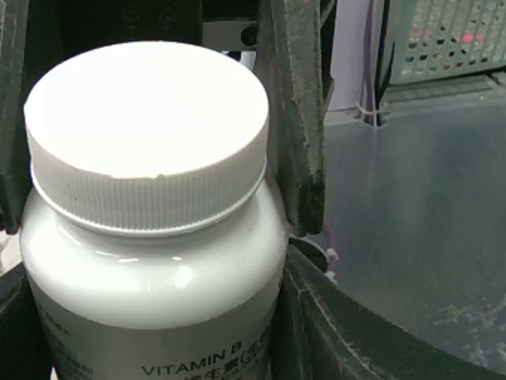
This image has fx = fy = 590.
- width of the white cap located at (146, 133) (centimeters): 3.5
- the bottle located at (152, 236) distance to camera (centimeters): 8.6
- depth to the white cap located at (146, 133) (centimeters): 8.6
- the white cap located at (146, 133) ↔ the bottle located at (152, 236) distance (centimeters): 1.5
